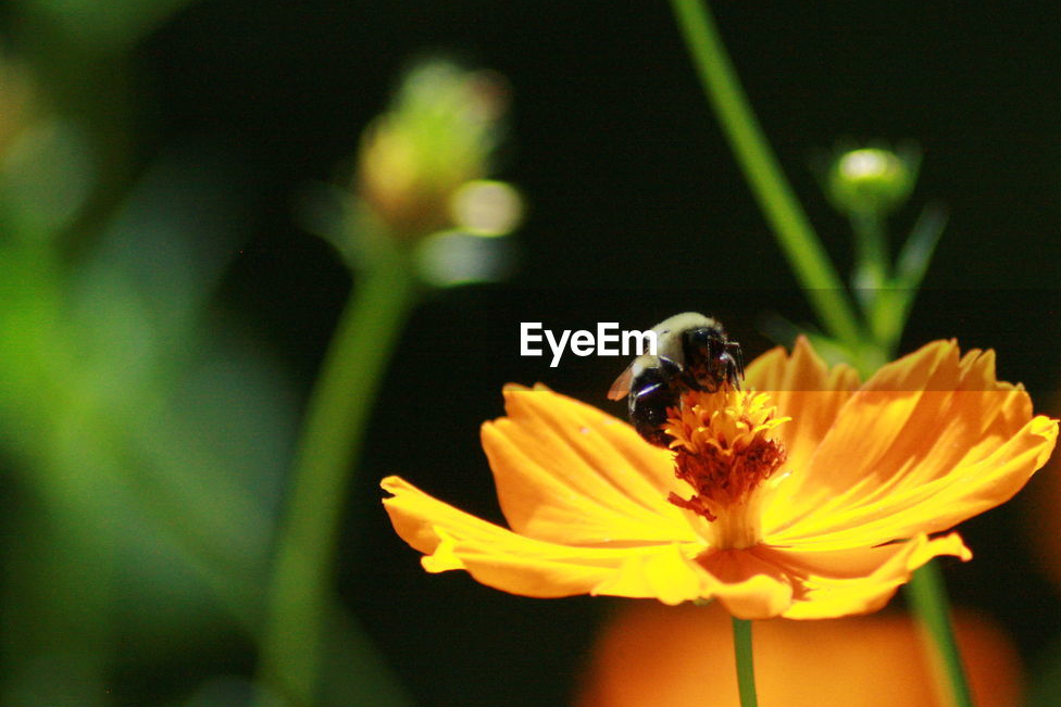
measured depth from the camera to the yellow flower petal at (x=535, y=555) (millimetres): 142
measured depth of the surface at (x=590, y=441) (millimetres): 162
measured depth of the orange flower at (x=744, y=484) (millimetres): 161
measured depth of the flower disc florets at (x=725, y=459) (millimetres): 159
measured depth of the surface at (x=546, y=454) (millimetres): 160
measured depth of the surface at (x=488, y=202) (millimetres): 227
